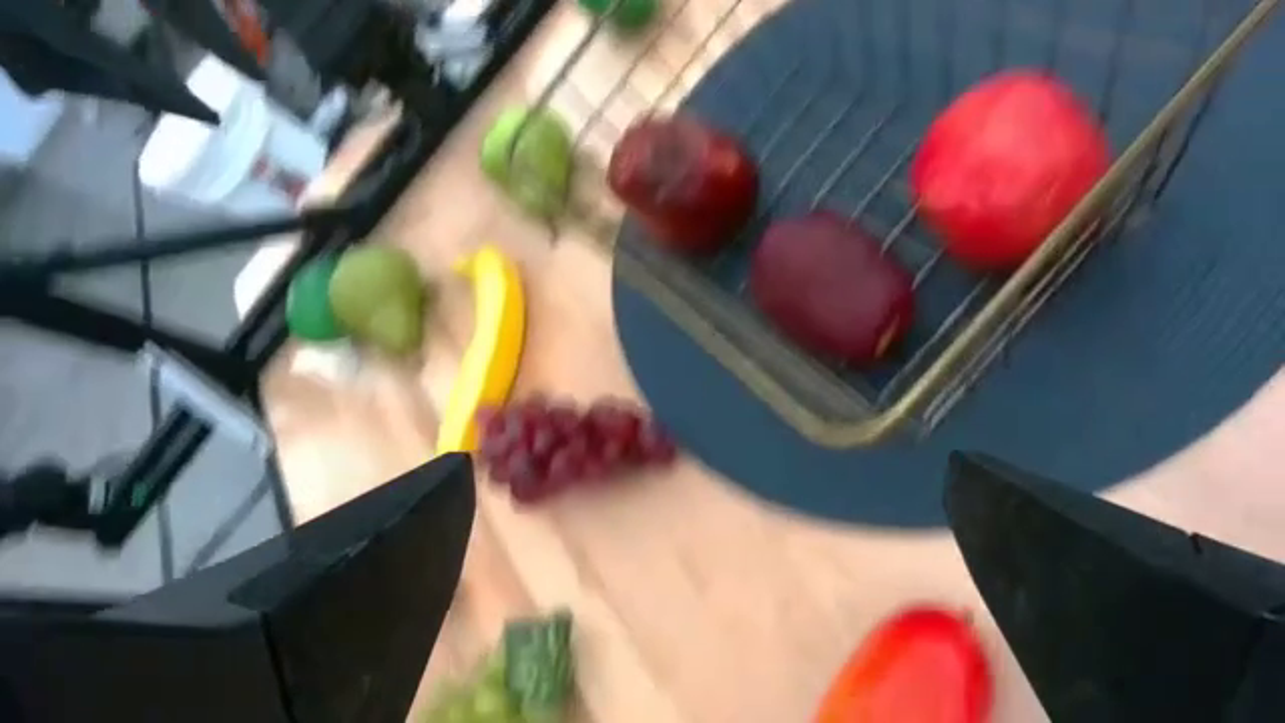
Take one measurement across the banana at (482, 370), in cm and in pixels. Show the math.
Physical size: about 15.7 cm
Edge pixels: (474, 446), (495, 249)
Apparent size = sqrt((495 - 474)^2 + (446 - 249)^2) = 198 px
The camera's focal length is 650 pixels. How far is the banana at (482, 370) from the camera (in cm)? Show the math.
Distance from the camera = focal length * physical size / apparent size = 650 * 15.7 / 198 = 51.5 cm
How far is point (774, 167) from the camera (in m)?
0.424
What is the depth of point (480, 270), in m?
0.512
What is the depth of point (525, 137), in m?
0.490
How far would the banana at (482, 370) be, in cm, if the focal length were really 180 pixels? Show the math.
Distance from the camera = focal length * physical size / apparent size = 180 * 15.7 / 198 = 14.3 cm
